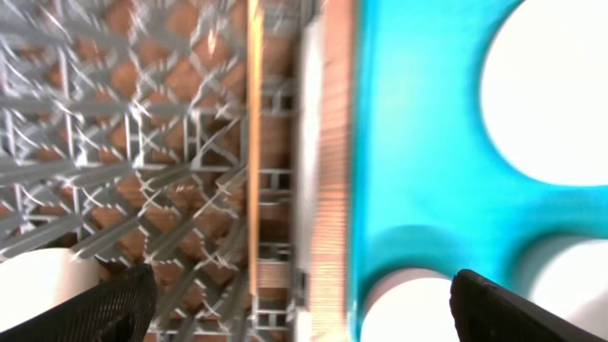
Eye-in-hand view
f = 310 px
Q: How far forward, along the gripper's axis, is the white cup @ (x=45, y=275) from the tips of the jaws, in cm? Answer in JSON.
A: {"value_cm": 10.4}
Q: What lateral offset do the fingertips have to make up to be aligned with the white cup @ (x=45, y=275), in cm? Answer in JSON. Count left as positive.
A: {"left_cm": 19.9}
